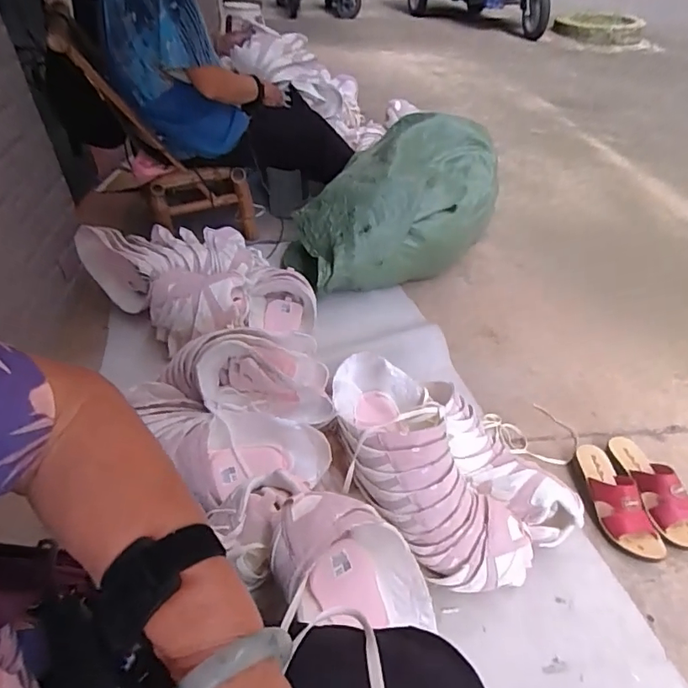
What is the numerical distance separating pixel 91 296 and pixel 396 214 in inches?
30.58

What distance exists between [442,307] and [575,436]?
1.797 feet

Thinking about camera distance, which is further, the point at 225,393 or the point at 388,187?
the point at 388,187

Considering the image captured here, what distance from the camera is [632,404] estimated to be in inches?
43.65

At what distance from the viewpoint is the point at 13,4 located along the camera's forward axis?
119.4 cm

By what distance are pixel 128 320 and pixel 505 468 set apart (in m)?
0.935

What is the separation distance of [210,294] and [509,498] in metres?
0.697

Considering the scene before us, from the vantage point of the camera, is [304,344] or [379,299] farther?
[379,299]

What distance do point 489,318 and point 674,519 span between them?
0.670m

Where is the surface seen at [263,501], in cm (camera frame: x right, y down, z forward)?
(-9.6, 18.9, 60.7)

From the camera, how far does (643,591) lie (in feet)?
2.624

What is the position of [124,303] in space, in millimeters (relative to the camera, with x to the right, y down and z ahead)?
(-536, -100, 1247)

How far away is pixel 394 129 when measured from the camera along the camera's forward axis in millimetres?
1569

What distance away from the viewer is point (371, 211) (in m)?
1.227

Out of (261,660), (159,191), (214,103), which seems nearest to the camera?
(261,660)

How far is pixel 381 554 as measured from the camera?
600 millimetres

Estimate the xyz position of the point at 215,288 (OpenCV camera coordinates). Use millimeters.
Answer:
(-266, -115, 1056)

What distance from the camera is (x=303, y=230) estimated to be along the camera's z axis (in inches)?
54.18

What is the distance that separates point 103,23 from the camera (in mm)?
1168

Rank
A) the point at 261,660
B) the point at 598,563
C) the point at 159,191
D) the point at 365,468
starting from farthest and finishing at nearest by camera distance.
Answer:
1. the point at 159,191
2. the point at 598,563
3. the point at 365,468
4. the point at 261,660

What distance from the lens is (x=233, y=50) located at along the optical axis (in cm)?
138.4

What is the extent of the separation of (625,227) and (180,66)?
4.813ft

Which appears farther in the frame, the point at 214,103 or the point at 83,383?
the point at 214,103
